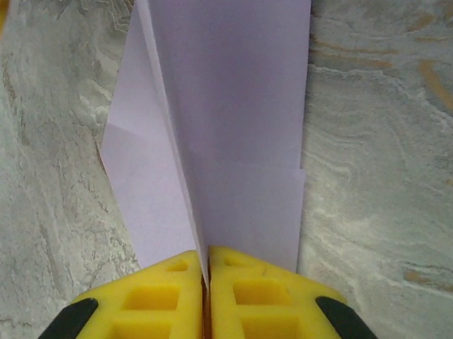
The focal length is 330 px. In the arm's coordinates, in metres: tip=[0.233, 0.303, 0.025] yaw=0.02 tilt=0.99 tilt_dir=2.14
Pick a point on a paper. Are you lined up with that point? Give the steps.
Paper: pixel (201, 149)
Going straight down, the gripper lands at: (226, 263)
Offset right in the image ≈ -0.005 m
Offset up in the image ≈ 0.037 m
Image right, in the arm's axes = (cos(yaw), sin(yaw)) = (cos(0.02), sin(0.02)) = (1.000, 0.020)
Image up, in the arm's axes = (-sin(yaw), cos(yaw)) = (-0.020, 1.000)
Move = offset right × image right + offset up × image up = -0.005 × (1.000, 0.020) + 0.037 × (-0.020, 1.000) = (-0.006, 0.037) m
Goal = tip + move = (0.233, 0.303) + (-0.006, 0.037) = (0.227, 0.340) m
Distance to move = √((-0.006)² + 0.037²) = 0.037 m
Lined up (within 0.02 m)? 0.037 ≥ 0.02, so no
